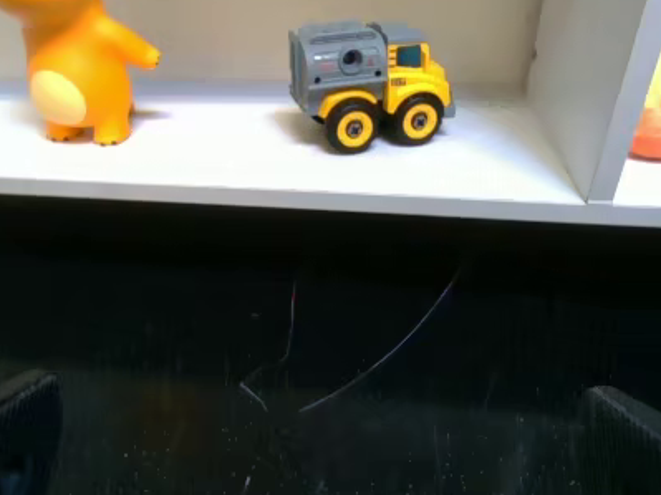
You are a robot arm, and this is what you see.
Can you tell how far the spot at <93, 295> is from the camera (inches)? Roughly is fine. Close to 14 inches.
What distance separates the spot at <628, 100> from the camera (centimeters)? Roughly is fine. Somewhere near 26 centimeters.
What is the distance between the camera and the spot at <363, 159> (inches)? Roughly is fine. I'd estimate 13 inches.
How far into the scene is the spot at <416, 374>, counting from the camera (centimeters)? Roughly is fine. Roughly 31 centimeters.
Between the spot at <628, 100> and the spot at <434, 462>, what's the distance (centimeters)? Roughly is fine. Approximately 19 centimeters.
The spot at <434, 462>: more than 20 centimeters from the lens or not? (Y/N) Y
